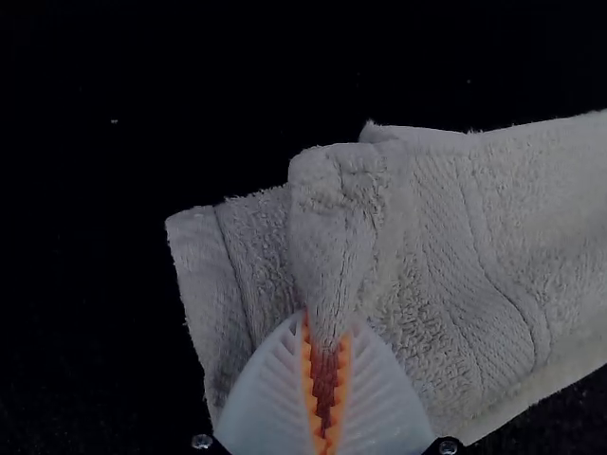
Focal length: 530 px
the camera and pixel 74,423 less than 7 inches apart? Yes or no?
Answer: Yes
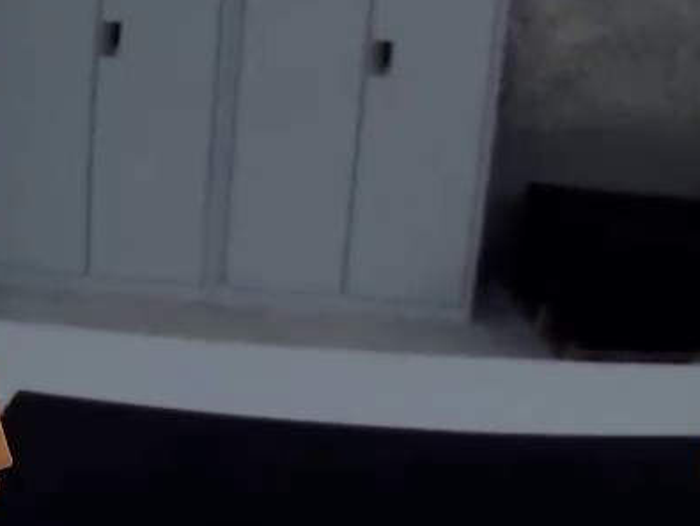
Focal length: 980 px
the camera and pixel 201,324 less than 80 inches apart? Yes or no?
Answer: No
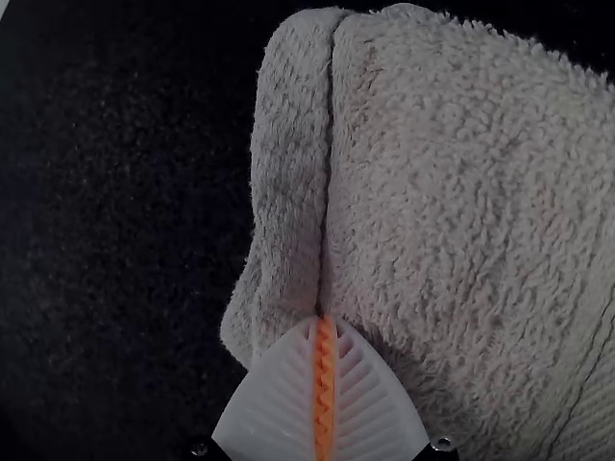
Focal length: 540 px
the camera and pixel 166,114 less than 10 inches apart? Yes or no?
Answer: Yes
